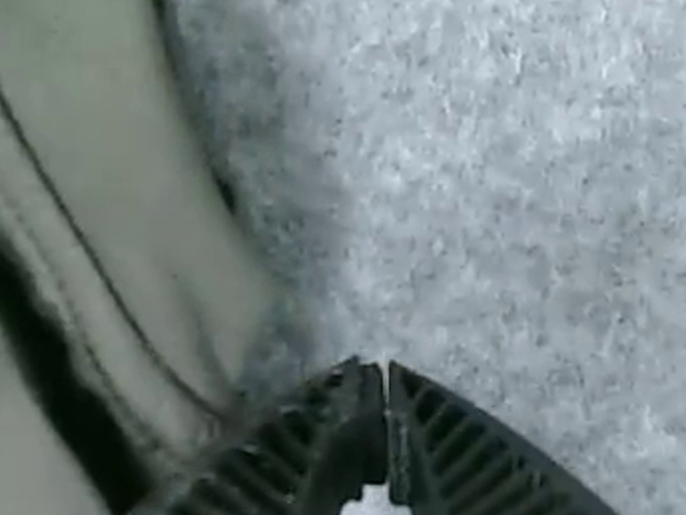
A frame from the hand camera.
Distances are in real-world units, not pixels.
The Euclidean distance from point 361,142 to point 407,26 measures 2cm.
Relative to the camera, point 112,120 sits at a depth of 12cm.
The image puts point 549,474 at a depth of 11cm.
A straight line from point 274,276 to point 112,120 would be 3cm long.
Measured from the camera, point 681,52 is 14cm away.
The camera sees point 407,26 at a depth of 14cm.
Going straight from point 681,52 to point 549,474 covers 7cm.
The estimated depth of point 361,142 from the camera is 14cm.
